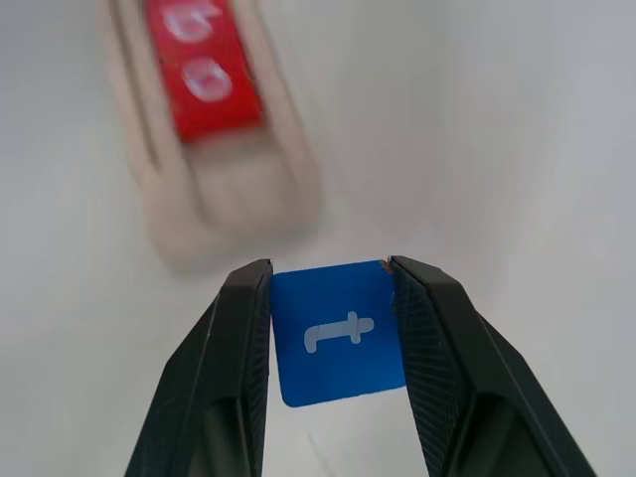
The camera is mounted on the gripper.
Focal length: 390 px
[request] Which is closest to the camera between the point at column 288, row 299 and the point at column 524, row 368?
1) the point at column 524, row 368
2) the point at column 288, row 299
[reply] 1) the point at column 524, row 368
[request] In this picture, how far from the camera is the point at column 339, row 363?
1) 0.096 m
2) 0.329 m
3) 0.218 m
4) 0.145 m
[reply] 1) 0.096 m
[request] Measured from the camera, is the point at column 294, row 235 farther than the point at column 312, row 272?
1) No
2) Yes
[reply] 2) Yes
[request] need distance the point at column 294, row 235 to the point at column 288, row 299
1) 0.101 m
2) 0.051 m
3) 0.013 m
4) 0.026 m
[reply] 2) 0.051 m
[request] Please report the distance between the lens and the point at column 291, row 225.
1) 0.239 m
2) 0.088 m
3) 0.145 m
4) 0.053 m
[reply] 3) 0.145 m
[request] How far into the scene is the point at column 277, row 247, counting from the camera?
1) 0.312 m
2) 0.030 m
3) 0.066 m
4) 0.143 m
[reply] 4) 0.143 m
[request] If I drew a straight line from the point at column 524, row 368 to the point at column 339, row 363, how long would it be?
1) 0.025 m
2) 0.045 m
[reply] 2) 0.045 m
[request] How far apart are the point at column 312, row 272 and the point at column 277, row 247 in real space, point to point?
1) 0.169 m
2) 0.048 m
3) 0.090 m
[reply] 2) 0.048 m
